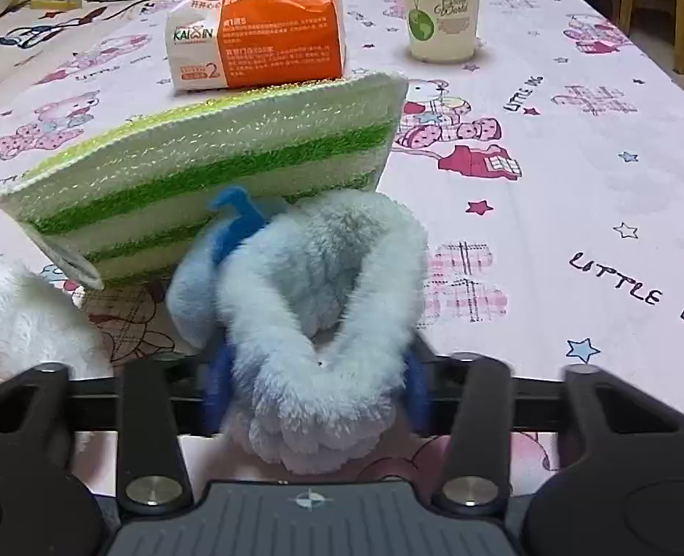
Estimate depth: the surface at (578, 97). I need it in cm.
The surface at (578, 97) sits about 30.6 centimetres away.
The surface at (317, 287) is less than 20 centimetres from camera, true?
Yes
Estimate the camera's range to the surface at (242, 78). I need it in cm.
Its depth is about 33.0 centimetres.
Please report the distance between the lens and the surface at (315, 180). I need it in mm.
121 millimetres.
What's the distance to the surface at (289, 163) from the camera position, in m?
Roughly 0.114 metres.
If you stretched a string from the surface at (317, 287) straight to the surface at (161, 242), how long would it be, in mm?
Estimated: 38 millimetres.
